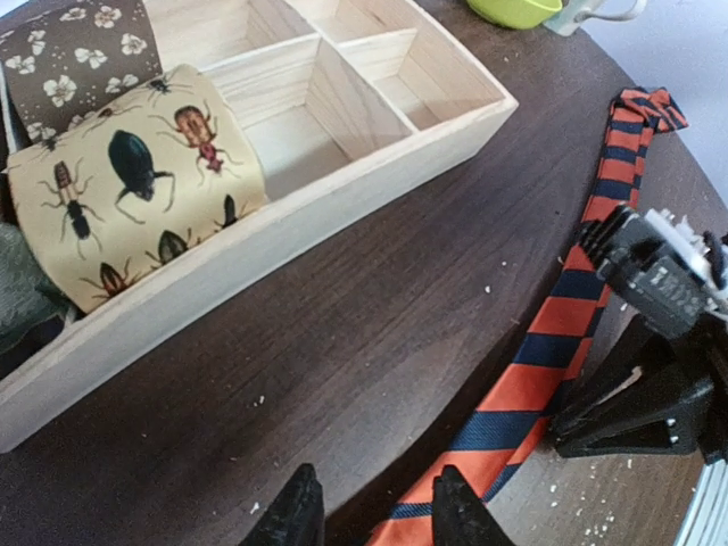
Find the distance between pixel (x=123, y=381) and the camera. Answer: 0.137 m, roughly.
Find the distance between pixel (x=538, y=460) and the camera. Answer: 0.183 m, roughly.
Find the distance between pixel (x=532, y=151) and the camera. Answer: 0.257 m, roughly.
Find the distance between pixel (x=413, y=396) and the camera. Answer: 0.174 m, roughly.
Find the distance between pixel (x=92, y=196) and the camera. Answer: 0.080 m, roughly.
Find the distance between pixel (x=134, y=479) and the camera. Answer: 0.126 m, roughly.
What depth would a depth sensor at the camera report for pixel (x=494, y=342)? Answer: Depth: 0.196 m.
Quick check: how far is pixel (x=134, y=479) from pixel (x=532, y=151)? Answer: 0.313 m
